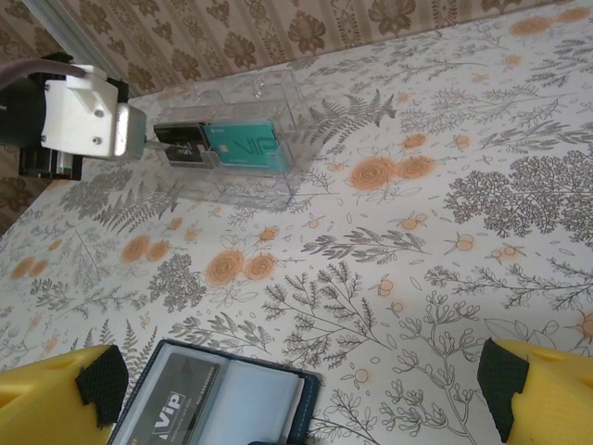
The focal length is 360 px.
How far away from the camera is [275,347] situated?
11.04 inches

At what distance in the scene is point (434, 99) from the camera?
0.395 meters

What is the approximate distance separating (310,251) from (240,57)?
0.497 m

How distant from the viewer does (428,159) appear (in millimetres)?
342

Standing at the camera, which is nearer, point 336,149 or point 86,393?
point 86,393

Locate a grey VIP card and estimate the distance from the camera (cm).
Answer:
(176, 407), 26.7 cm

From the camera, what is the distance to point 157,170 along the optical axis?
0.540 meters

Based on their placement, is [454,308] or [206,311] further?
[206,311]

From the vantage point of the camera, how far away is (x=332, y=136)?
0.423m

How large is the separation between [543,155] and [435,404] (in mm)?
219

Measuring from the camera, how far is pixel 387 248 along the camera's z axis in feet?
0.977

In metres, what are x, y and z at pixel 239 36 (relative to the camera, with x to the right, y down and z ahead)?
(-0.106, -0.331, 0.641)

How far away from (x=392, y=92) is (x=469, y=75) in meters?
0.085

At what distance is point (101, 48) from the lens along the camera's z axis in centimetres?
77.2

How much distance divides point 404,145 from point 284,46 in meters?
0.368

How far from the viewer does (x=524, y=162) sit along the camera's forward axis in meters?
0.299

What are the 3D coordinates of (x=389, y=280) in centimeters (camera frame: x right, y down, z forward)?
(7.0, 4.5, 27.9)

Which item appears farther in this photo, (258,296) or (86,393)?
(258,296)
